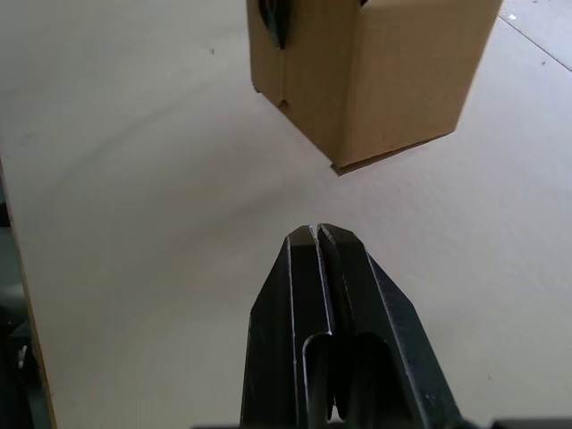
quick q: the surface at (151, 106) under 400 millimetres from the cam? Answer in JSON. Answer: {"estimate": true}
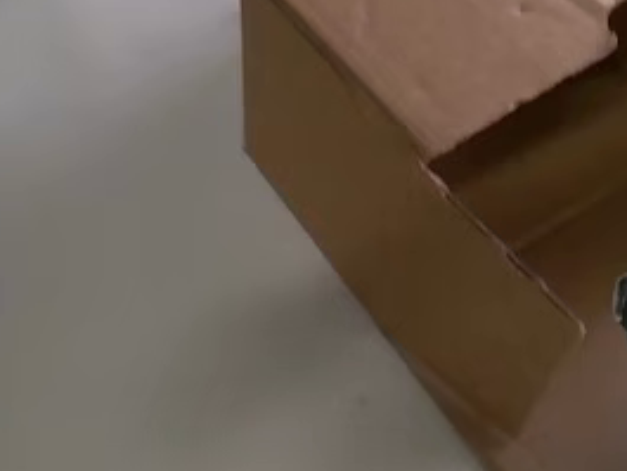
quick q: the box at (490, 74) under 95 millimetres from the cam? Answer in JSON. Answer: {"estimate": false}
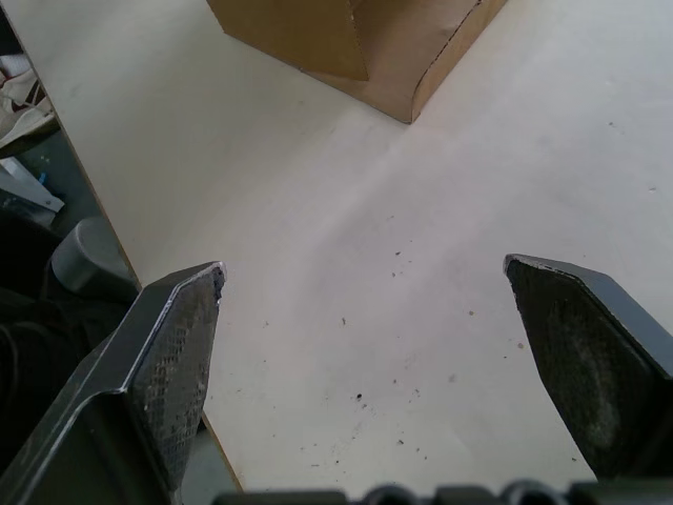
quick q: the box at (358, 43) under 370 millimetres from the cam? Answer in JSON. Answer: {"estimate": true}
